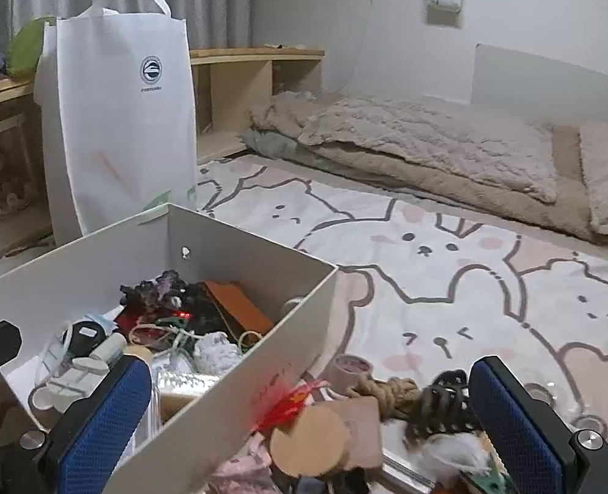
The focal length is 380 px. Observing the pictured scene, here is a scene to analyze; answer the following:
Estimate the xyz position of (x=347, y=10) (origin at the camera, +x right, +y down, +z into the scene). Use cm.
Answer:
(15.5, -86.2, 117.7)

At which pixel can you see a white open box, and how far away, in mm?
(76, 265), 383 mm

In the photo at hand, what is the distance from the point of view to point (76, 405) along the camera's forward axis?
77 mm

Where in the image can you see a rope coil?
[385,390]

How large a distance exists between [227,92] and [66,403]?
1.103m

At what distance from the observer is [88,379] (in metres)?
0.286

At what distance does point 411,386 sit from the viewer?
340 millimetres

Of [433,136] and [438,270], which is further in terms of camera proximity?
[433,136]

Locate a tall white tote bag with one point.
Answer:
(119,106)

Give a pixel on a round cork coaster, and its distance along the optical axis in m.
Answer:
(309, 439), 0.278 m

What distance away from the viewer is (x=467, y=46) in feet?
3.399

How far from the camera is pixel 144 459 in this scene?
0.183 metres

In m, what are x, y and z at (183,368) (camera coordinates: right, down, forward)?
(-0.122, 0.123, 0.354)

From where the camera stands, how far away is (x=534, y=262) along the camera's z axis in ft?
1.945

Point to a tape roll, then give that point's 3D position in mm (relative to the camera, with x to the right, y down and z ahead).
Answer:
[352, 368], at (48, 122, 363)

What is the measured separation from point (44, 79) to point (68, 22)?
0.086 meters

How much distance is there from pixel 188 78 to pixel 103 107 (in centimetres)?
19.6

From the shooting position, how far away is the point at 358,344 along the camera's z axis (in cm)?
44.0

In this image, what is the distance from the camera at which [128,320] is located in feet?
1.336

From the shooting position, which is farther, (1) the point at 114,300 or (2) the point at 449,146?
(2) the point at 449,146

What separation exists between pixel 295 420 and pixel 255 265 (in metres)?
0.202

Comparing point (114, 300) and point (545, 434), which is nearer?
point (545, 434)
